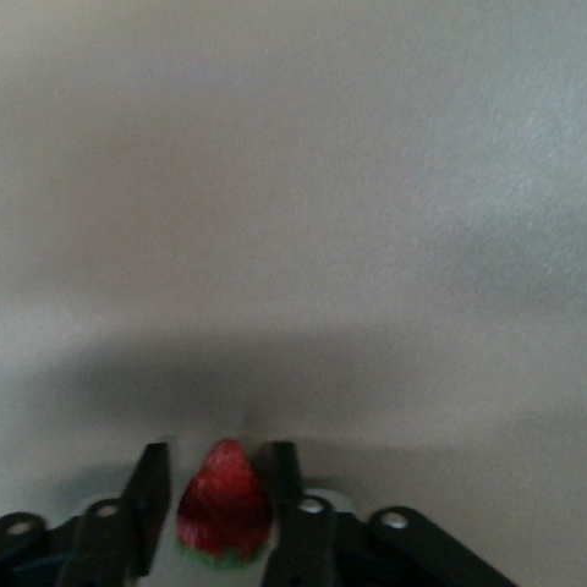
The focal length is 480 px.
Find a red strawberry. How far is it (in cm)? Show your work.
Pixel: (225, 510)
Opposite edges: (201, 553), (253, 473)
Span in the image = √((253 - 201)² + (553 - 473)²) = 95 px
Actual span ≈ 2.7 cm
Depth = focal length × actual span / span in the image = 480 × 2.7 / 95 = 13.6 cm
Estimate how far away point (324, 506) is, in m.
0.116
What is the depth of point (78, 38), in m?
0.178
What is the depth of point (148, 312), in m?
0.174
